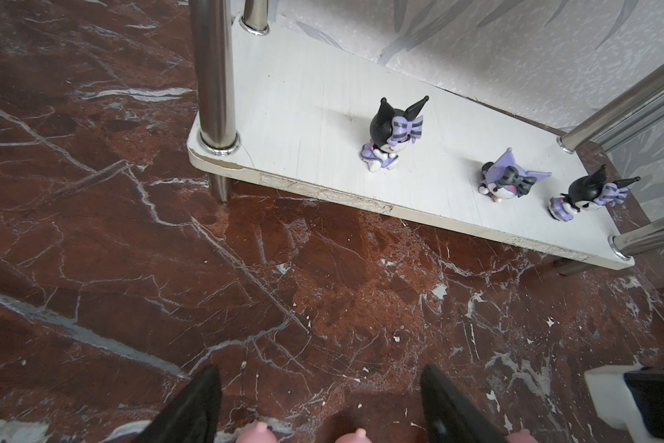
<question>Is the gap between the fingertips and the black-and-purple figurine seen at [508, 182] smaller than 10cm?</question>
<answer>no</answer>
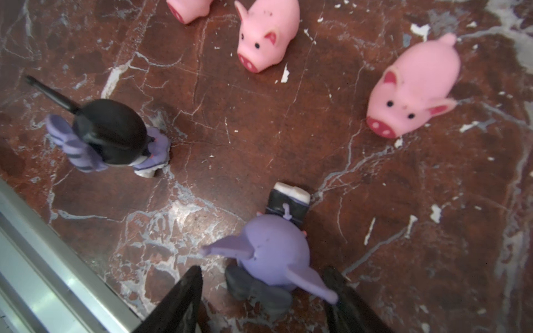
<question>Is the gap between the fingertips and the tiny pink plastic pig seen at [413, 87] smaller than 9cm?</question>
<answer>no</answer>
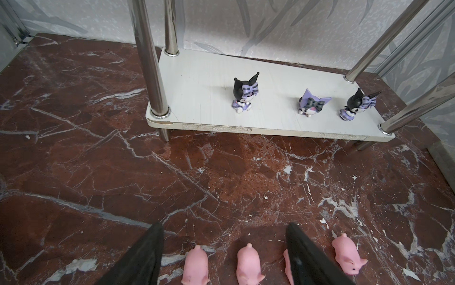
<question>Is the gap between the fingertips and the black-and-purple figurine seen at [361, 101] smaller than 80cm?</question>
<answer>yes</answer>
